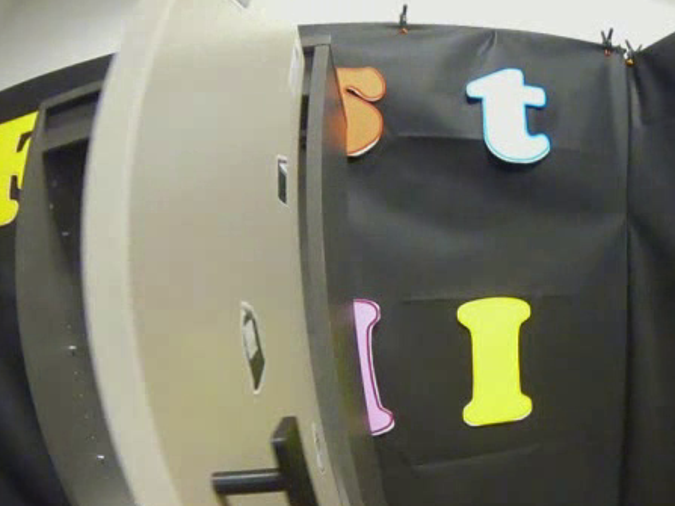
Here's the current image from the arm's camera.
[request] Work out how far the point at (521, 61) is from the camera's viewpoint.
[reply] 1.083 m.
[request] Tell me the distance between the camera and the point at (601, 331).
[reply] 0.998 m.
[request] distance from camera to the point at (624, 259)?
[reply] 1.013 m.
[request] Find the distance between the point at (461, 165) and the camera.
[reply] 1.060 m.
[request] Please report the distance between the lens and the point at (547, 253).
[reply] 1.027 m.
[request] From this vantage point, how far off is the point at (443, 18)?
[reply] 1.130 m.
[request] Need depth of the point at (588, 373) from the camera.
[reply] 0.991 m.
